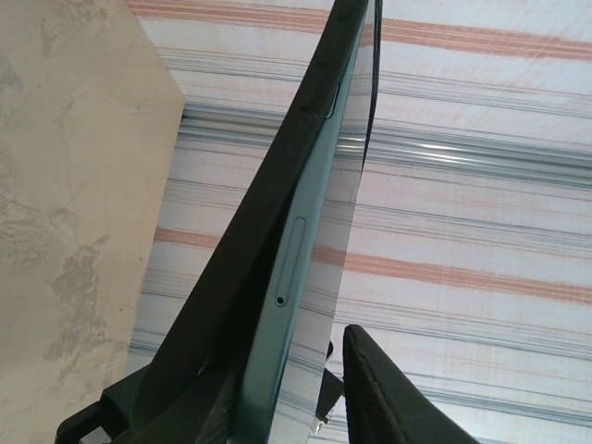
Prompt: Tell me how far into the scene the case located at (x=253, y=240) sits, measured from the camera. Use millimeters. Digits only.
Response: 77

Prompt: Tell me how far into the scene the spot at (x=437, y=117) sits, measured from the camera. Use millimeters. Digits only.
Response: 651

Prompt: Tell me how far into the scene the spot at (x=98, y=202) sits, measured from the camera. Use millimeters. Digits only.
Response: 487

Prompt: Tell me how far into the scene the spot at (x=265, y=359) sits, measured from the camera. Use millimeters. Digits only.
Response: 72

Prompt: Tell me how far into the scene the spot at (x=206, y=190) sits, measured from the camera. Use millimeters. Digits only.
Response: 758

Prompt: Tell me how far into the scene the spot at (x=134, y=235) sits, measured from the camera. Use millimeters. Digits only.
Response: 598

